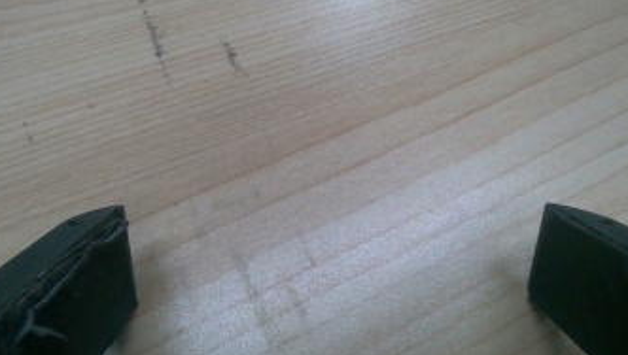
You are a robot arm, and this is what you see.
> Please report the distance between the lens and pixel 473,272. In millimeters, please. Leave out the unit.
100
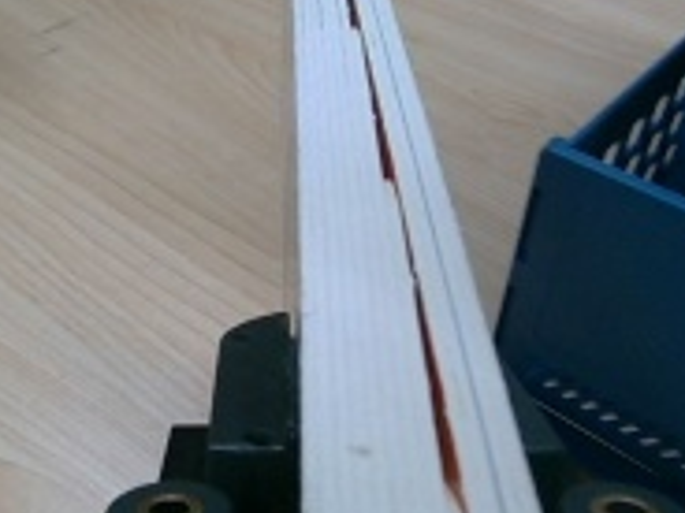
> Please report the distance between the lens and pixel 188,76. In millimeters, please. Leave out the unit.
406
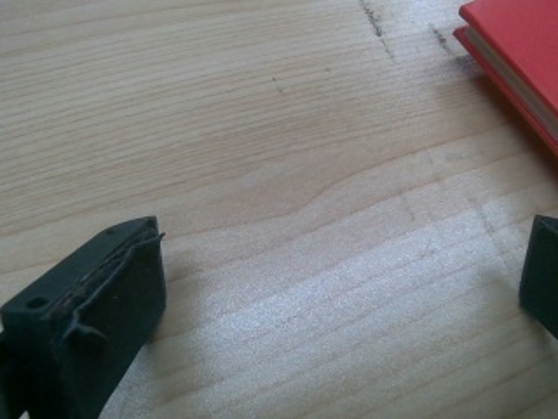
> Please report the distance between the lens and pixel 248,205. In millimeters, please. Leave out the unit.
110
